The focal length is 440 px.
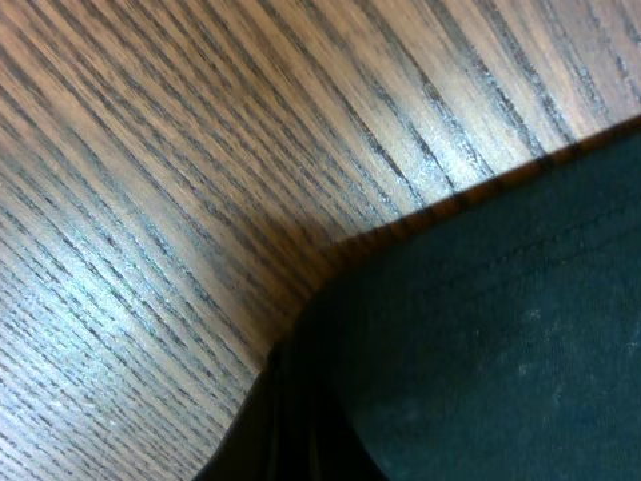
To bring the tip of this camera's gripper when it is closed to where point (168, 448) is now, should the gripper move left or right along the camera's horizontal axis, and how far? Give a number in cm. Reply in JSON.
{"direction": "left", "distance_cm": 3.0}

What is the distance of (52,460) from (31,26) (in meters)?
0.10

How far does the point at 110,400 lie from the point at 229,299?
38 millimetres

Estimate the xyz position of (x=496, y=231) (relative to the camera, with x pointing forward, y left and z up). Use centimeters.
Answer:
(8.6, -3.4, 0.2)

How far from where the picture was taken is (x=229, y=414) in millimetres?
98

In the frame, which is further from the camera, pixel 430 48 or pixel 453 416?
pixel 453 416

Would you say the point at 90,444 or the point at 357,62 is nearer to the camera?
the point at 357,62

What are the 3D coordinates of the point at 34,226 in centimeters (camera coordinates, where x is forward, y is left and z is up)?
(8.1, 5.6, 0.3)

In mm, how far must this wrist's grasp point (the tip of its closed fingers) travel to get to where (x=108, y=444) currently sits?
46

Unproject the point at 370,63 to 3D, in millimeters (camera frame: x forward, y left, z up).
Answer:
(76, -9, 31)

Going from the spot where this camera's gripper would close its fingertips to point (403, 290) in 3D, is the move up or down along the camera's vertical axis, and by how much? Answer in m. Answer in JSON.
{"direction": "up", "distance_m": 0.024}

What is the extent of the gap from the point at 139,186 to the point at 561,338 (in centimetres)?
9.2

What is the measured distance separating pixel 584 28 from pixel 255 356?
0.285 ft

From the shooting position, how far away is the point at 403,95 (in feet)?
0.26

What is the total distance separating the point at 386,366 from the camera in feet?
0.31

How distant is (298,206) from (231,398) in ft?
0.15

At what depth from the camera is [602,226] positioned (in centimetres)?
8.6

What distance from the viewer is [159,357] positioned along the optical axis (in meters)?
0.09

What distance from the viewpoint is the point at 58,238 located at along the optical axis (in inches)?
3.22

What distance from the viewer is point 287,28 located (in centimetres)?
7.3

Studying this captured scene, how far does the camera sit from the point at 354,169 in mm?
82

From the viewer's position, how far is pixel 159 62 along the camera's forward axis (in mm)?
73

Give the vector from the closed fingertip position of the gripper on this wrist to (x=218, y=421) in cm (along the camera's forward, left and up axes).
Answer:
(0.3, 1.7, -0.8)

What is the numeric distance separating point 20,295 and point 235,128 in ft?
0.18

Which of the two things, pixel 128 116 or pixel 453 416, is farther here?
pixel 453 416
